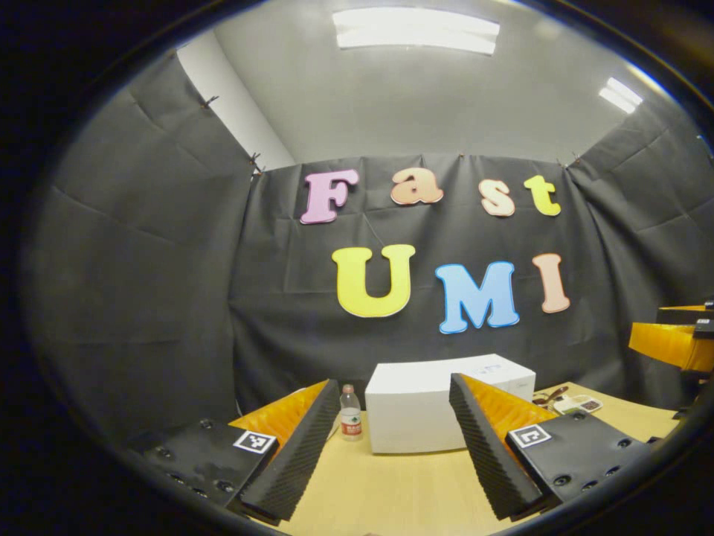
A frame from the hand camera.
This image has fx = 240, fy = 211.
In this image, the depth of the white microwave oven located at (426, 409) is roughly 462 mm.
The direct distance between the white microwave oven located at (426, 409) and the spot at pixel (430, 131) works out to 2705 mm.
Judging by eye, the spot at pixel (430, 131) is 2093 mm from the camera.
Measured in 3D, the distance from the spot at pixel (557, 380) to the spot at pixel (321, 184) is 1654 mm.
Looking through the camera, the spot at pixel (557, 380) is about 676 mm away.
